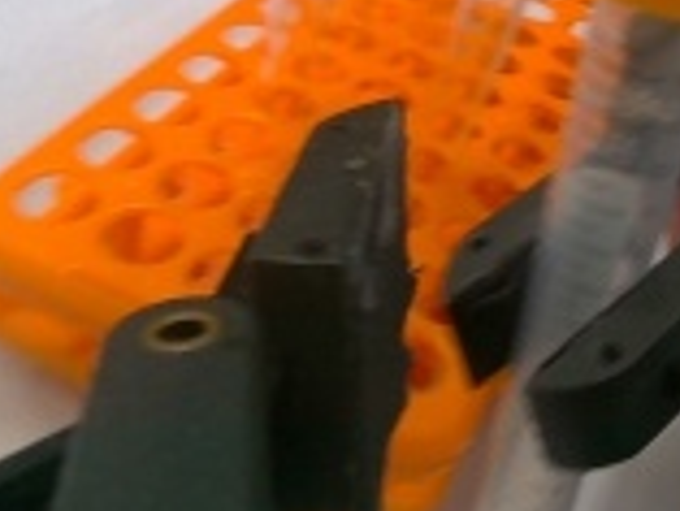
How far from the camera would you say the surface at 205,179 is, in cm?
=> 24.4 cm.
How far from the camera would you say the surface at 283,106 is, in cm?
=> 27.4 cm.
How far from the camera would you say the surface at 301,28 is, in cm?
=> 24.9 cm.
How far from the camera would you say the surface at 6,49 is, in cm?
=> 34.5 cm.
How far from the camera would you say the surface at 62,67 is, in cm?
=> 34.2 cm.
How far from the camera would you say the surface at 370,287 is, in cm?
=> 8.1 cm.
